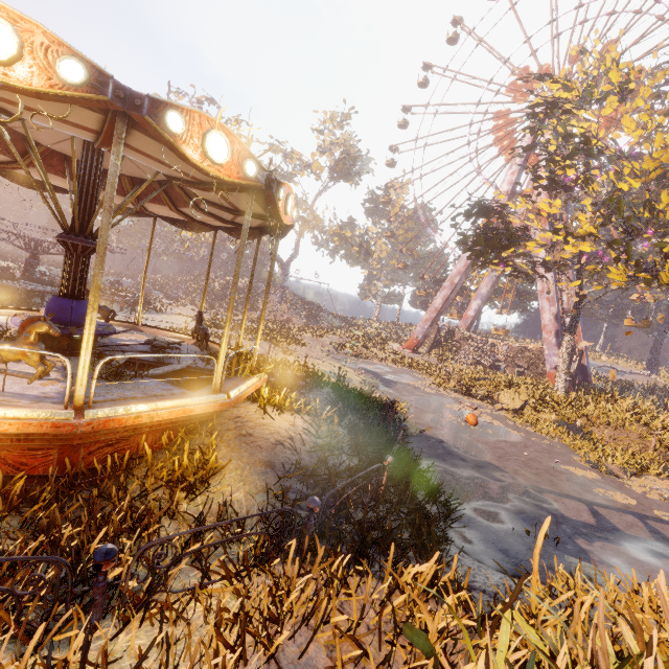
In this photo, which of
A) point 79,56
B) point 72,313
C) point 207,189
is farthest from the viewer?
point 72,313

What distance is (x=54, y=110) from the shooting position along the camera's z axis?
12.8 ft

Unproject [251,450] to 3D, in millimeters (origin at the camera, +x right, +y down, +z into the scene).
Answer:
(-1323, 1839, 5324)

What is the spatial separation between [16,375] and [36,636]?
13.7ft

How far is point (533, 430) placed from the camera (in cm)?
1538

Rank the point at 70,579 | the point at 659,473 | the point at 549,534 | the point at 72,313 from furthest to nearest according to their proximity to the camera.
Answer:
1. the point at 659,473
2. the point at 549,534
3. the point at 72,313
4. the point at 70,579

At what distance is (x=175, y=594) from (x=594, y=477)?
12.7m

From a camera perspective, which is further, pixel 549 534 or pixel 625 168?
pixel 625 168

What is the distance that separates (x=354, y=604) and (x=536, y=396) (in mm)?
19524

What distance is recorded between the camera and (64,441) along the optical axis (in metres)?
3.91

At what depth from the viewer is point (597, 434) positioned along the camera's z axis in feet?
49.2

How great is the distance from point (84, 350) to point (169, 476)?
205cm

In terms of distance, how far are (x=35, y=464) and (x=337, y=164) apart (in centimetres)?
6380

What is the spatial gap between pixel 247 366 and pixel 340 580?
4498 mm

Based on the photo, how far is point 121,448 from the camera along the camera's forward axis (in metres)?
4.59

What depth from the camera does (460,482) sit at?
8383mm

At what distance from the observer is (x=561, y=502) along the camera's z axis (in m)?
8.48

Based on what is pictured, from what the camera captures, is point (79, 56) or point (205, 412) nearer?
point (79, 56)

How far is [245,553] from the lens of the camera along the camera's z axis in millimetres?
3217

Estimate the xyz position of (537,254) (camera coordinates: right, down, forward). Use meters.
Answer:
(18.20, -7.16, 29.94)

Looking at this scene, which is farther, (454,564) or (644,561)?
(644,561)

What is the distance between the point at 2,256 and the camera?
3616 centimetres

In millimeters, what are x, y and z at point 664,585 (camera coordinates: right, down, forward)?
(2940, 2241, 2982)
